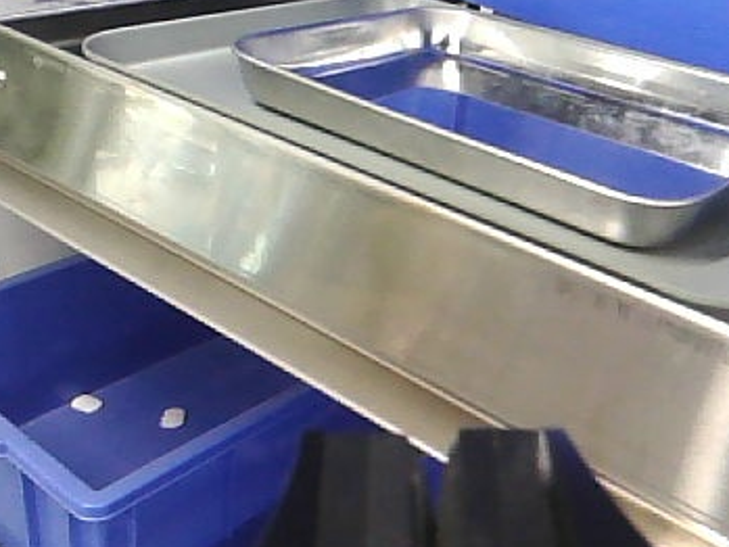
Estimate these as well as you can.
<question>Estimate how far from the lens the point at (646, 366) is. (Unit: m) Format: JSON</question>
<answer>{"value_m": 0.294}</answer>
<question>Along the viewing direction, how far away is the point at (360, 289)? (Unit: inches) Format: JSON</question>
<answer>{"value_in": 14.6}</answer>
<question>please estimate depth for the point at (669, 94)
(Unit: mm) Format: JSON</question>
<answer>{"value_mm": 509}</answer>
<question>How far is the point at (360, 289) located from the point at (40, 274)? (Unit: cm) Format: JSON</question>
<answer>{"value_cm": 73.3}</answer>
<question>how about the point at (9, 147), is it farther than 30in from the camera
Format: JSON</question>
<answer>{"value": false}</answer>
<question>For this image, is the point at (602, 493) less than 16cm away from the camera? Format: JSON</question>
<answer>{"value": true}</answer>
